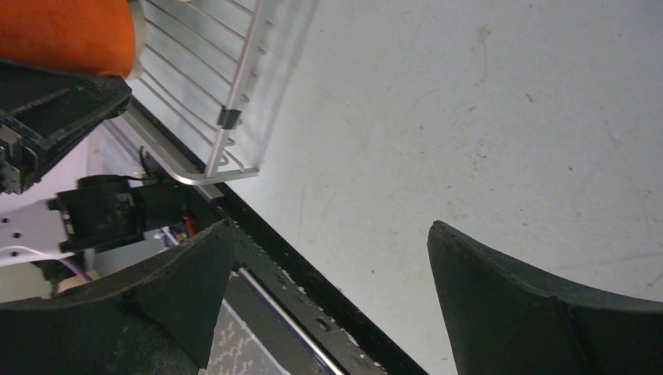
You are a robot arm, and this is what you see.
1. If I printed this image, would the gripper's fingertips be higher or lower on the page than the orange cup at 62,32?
The gripper's fingertips are lower in the image.
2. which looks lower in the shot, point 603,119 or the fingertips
In the shot, the fingertips appear lower than point 603,119.
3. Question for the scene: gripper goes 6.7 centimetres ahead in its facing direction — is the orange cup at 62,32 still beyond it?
yes
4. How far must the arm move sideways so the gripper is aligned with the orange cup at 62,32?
The left/right gap between the gripper fingers and the orange cup at 62,32 measures 18.2 centimetres left.
